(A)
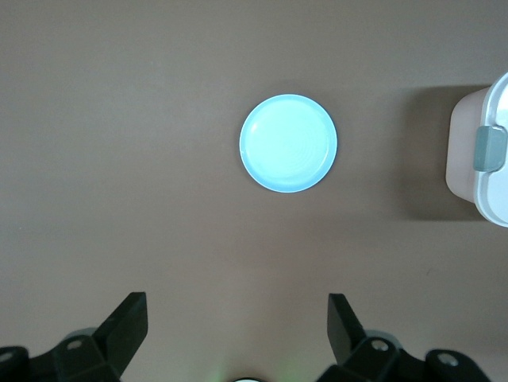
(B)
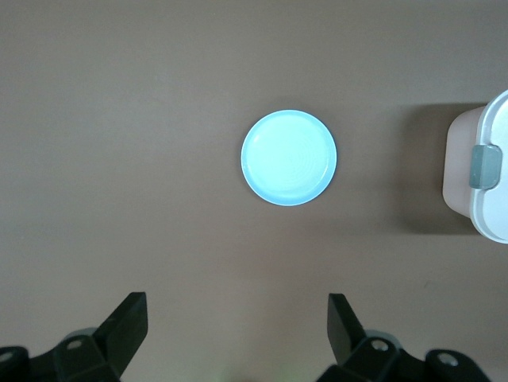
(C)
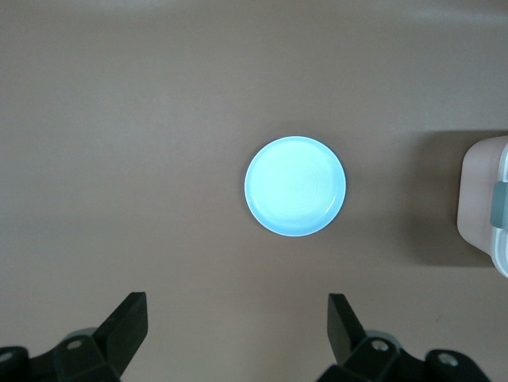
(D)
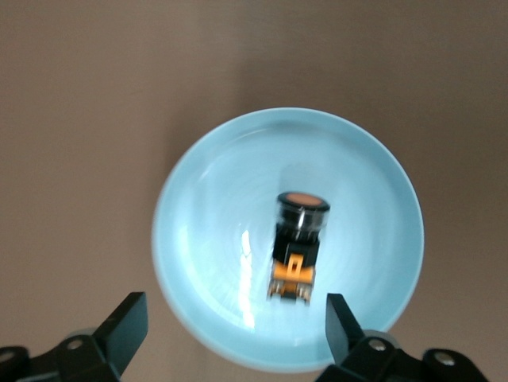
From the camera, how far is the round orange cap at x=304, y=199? 19.7 centimetres
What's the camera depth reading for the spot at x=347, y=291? 23.0 centimetres
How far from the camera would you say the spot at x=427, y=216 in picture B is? 62.3 centimetres
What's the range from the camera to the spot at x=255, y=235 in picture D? 22.8 centimetres
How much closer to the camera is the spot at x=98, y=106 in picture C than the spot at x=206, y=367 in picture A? 12.4 centimetres
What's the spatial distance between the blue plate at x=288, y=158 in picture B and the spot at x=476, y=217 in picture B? 32.9 centimetres
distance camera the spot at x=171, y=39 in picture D 22.2 centimetres
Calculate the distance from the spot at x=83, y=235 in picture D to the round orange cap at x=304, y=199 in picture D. 17.6 centimetres
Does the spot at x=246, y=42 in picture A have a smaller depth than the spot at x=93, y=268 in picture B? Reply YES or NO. YES
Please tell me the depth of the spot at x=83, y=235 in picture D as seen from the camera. 24.2 centimetres
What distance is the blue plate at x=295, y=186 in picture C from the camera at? 58.1 centimetres
